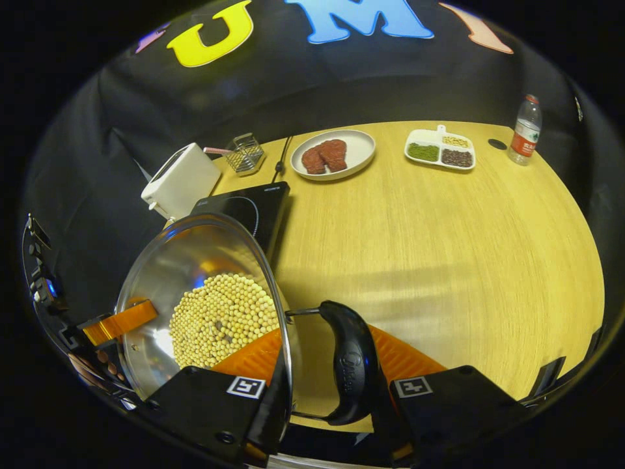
Looking through the camera, the spot at (508, 252) is about 21 centimetres away.
Looking through the camera, the toaster located at (180, 178) is about 46 centimetres away.
Looking through the camera, the spot at (437, 219) is about 29 centimetres away.
